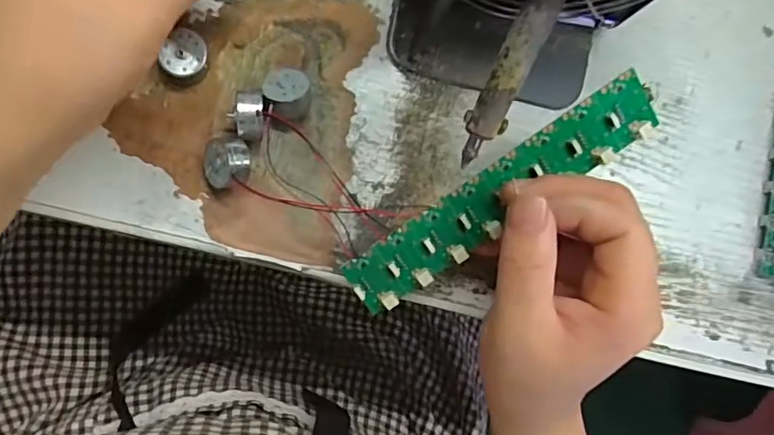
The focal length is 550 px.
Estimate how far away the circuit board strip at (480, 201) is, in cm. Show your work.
Edge pixels: (357, 297), (651, 92)
True size ~ 16.4 cm
Apparent size = sqrt((651 - 357)**2 + (297 - 92)**2) = 358 px
Distance = focal length * true size / apparent size = 550 * 16.4 / 358 = 25.2 cm
